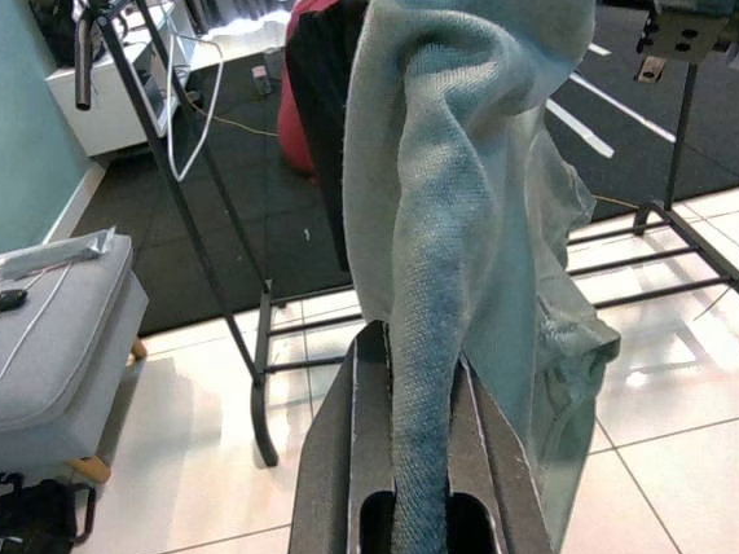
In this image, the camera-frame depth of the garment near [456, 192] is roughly 0.081 m.
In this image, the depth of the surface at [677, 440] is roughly 0.936 m.
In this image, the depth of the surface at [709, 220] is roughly 1.323 m.
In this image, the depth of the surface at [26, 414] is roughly 0.799 m.
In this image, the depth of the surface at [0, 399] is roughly 0.798 m.
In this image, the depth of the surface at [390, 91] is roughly 0.105 m.
